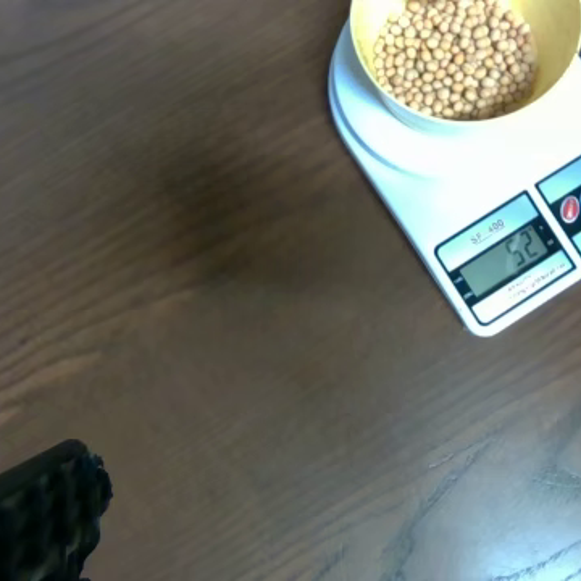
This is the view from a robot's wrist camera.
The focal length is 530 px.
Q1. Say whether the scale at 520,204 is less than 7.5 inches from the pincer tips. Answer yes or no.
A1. no

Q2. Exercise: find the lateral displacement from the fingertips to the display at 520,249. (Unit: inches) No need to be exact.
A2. right by 4 inches

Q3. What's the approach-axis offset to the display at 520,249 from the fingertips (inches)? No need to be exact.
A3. 9 inches

